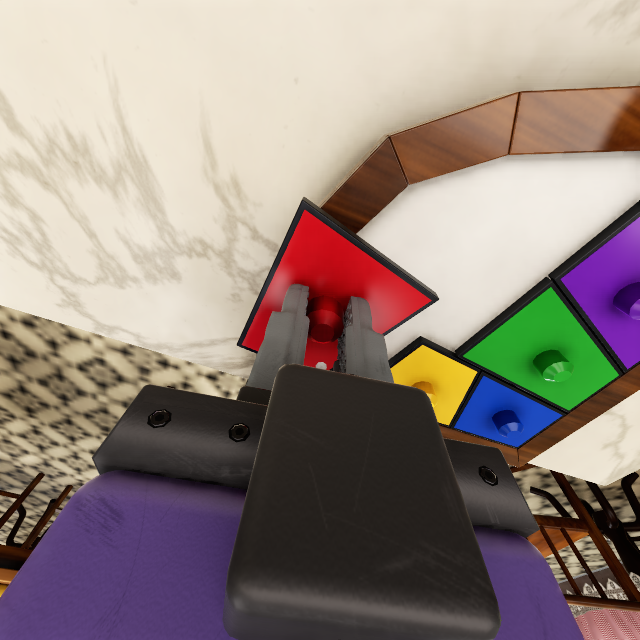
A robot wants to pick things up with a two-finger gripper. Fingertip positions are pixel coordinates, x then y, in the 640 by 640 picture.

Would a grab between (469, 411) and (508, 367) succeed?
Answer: No

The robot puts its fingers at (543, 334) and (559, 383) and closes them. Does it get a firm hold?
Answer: Yes

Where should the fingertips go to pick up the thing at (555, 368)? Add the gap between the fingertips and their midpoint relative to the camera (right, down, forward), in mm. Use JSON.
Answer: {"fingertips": [[517, 354], [582, 368]], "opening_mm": 58, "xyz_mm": [186, 34, 230]}

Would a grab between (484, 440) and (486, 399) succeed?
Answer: No

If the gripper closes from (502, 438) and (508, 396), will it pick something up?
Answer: Yes

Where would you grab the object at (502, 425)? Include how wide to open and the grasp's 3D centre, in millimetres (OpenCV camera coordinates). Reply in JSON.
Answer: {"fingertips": [[472, 427], [541, 410]], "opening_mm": 61, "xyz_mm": [177, 95, 273]}

